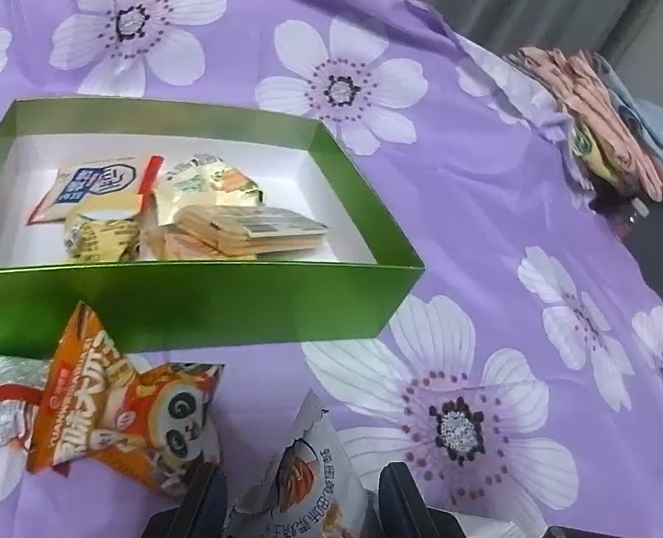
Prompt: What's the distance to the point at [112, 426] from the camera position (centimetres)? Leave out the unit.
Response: 16.2

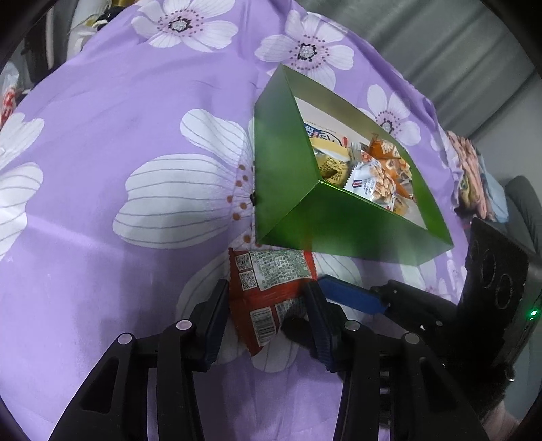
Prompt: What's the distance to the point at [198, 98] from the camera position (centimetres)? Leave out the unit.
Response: 18.5

